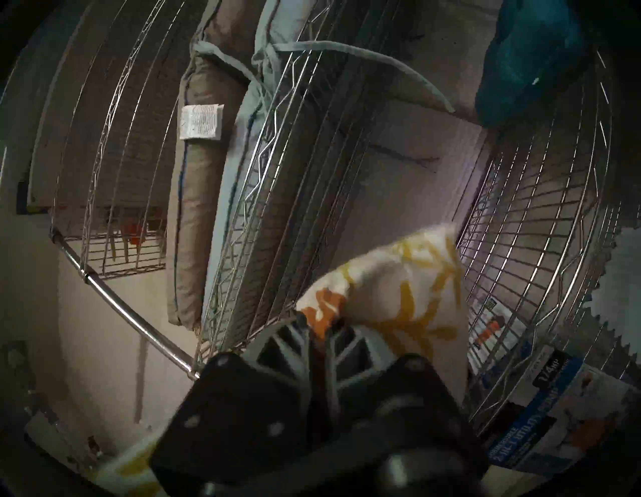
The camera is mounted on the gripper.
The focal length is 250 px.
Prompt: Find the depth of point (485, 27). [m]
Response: That's 0.610 m.

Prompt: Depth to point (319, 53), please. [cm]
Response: Close to 31.5 cm.

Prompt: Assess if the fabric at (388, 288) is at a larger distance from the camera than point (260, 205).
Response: No.

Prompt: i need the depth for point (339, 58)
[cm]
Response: Approximately 37.6 cm.

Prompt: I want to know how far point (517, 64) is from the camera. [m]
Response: It's about 0.308 m away.

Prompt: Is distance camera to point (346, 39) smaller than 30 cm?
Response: No.

